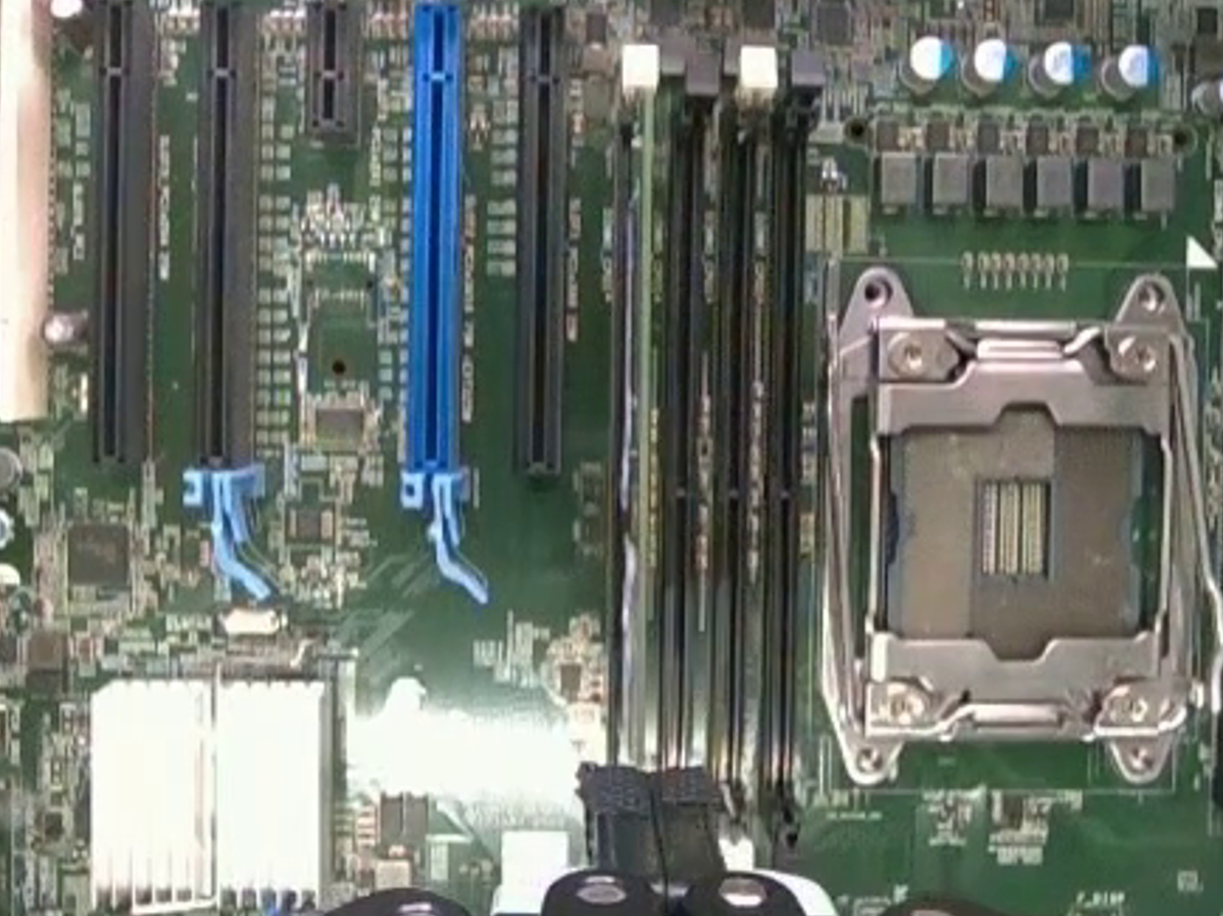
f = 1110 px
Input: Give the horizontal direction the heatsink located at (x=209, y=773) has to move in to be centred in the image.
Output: right
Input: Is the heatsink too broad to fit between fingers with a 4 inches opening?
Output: nope
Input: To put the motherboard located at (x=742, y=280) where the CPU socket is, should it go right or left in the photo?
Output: right
